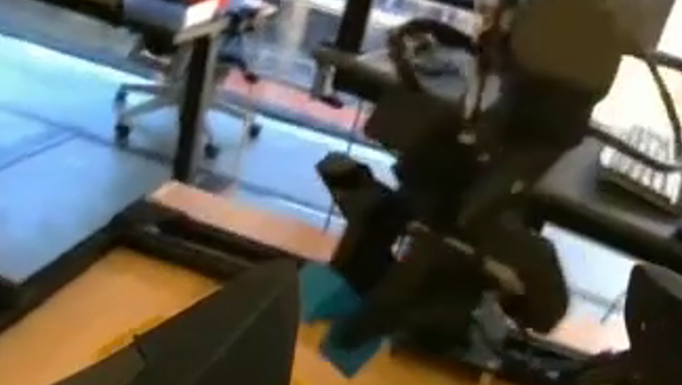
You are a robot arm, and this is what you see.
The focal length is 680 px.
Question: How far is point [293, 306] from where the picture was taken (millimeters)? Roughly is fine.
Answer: 105 mm or so.

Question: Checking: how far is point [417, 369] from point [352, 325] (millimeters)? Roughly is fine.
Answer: I get 289 mm.

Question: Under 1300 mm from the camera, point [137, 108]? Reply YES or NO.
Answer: NO

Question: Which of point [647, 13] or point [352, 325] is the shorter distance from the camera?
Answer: Point [352, 325] is closest.

